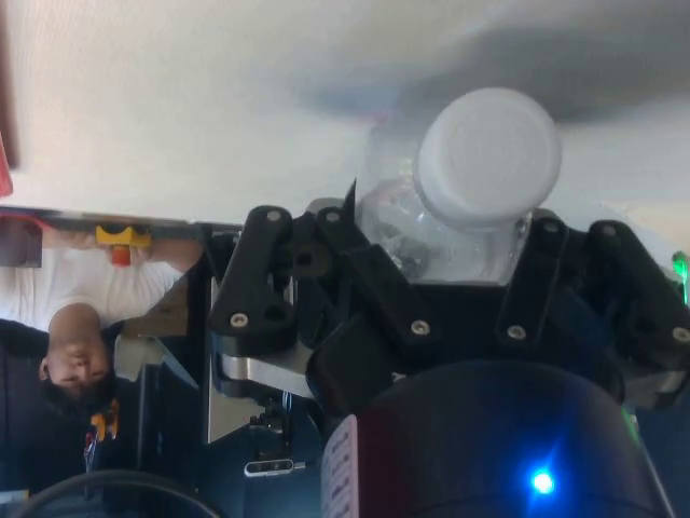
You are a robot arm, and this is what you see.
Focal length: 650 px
1. I need to know if the surface at (180,21) is closer than 70 mm to the camera.
no
2. In the actual world, the person located at (76,325) is how far from the surface at (15,38)? Use a full sentence.
The direct distance between the person located at (76,325) and the surface at (15,38) works out to 1876 mm.
3. what's the real distance the surface at (147,382) to the surface at (180,21)
Use a full sentence.
The distance of the surface at (147,382) from the surface at (180,21) is about 4245 mm.
4. 3600 mm: is the person located at (76,325) farther than that from the camera?
no
5. Say whether the surface at (136,256) sits closer to the lens than the surface at (658,200) does.
no
6. the depth at the surface at (147,382)? Use a full sentence.
The distance between the camera and the surface at (147,382) comes out to 4159 mm.
7. Find the distance between the surface at (592,150) and the camera. Use a full sentence.
The range from the camera to the surface at (592,150) is 295 mm.
8. Could you estimate how far the surface at (15,38) is from the camera? Use a full sentence.
Relative to the camera, the surface at (15,38) sits at a depth of 182 mm.
